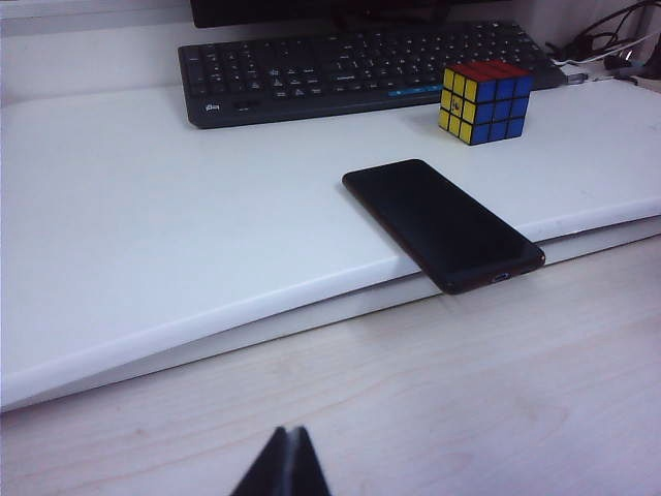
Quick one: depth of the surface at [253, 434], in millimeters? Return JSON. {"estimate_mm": 262}
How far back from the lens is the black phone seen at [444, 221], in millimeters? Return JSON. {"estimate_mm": 316}
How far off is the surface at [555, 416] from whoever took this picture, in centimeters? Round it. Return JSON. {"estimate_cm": 27}
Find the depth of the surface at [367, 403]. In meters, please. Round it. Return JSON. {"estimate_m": 0.28}
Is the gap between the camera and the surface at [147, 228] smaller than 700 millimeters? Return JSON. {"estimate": true}
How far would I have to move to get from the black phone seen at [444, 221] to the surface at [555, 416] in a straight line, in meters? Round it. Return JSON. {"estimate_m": 0.13}
